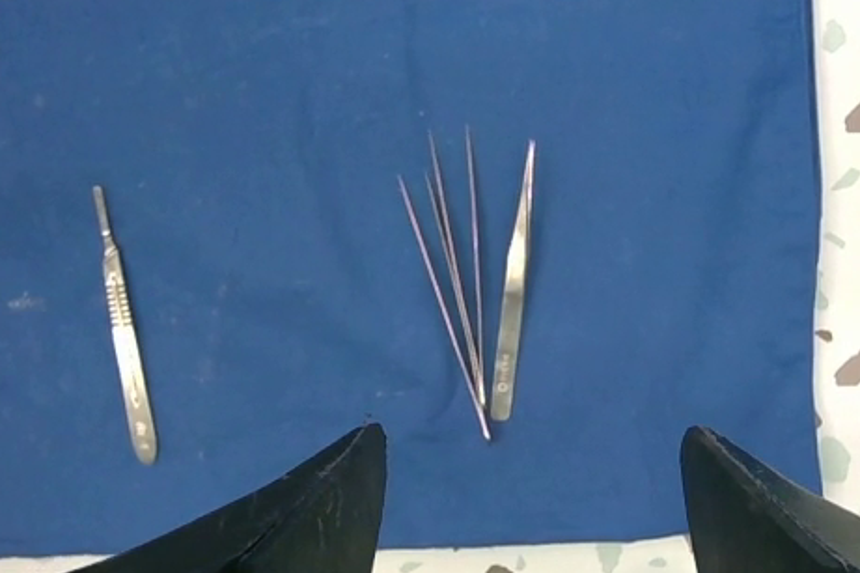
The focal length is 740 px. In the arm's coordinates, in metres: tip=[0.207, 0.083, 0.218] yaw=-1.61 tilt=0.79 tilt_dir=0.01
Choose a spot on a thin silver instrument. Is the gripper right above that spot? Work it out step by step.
Thin silver instrument: pixel (127, 355)
Going straight down, the gripper lands at: (558, 355)
Error right in the picture ≈ -0.211 m
Error up in the picture ≈ 0.000 m
Picture right, in the arm's axes = (cos(yaw), sin(yaw)) = (cos(-1.61), sin(-1.61)) = (-0.039, -0.999)
Picture up, in the arm's axes = (-sin(yaw), cos(yaw)) = (0.999, -0.039)
Move = error right × picture right + error up × picture up = -0.211 × (-0.039, -0.999) + 0.000 × (0.999, -0.039) = (0.008, 0.211) m
New position = tip + move = (0.207, 0.083) + (0.008, 0.211) = (0.215, 0.294) m
Distance to move = √(0.008² + 0.211²) = 0.211 m
Lined up (within 0.02 m)? 0.211 ≥ 0.02, so no
